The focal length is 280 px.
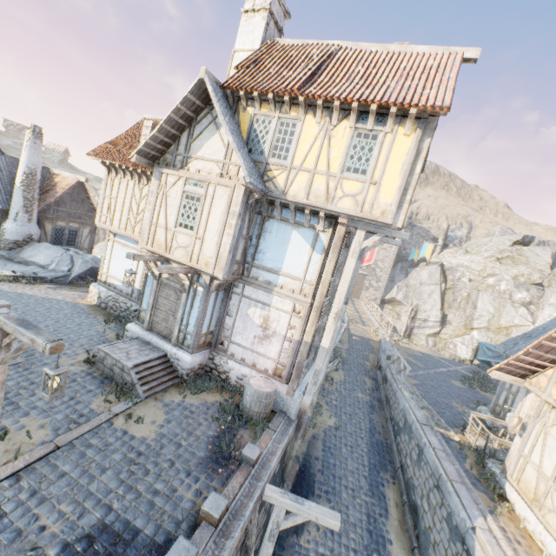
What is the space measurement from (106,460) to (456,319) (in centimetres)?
4083

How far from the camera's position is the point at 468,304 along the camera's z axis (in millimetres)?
36125

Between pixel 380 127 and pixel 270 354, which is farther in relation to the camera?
pixel 270 354

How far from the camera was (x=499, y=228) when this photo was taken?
4609 centimetres

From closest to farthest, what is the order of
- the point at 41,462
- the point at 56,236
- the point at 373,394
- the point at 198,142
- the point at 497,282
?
the point at 41,462, the point at 198,142, the point at 373,394, the point at 56,236, the point at 497,282

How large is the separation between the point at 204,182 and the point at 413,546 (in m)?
13.9

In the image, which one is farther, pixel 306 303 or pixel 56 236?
pixel 56 236

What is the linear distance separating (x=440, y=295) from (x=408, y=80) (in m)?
37.0

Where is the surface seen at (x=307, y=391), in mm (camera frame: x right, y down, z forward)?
(968, 3769, 9242)

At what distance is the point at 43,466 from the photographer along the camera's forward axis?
5.70 meters

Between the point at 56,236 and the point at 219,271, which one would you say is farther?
the point at 56,236

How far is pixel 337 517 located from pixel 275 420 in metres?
3.09

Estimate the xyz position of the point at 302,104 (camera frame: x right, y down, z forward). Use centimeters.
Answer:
(74, -515, 827)

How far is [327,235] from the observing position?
9.02 metres

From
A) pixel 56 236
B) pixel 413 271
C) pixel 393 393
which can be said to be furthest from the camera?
pixel 413 271

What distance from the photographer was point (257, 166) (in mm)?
9078

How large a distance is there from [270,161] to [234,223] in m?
2.31

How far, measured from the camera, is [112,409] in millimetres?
7598

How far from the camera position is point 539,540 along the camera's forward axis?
721 cm

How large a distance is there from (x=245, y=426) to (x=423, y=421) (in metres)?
7.75

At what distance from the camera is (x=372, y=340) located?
23.3m

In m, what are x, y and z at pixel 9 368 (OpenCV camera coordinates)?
(-7.82, 2.65, 8.11)

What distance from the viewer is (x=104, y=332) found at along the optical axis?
11.6 meters
